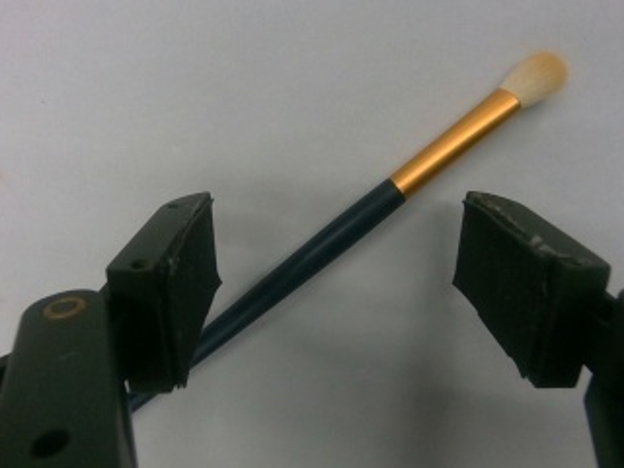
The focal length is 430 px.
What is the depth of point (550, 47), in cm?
10.3
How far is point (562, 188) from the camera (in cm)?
10.7
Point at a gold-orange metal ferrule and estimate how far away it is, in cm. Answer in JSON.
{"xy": [498, 106], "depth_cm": 10.2}
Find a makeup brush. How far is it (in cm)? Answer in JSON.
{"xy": [537, 78], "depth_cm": 10.1}
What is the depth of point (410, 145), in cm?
10.9
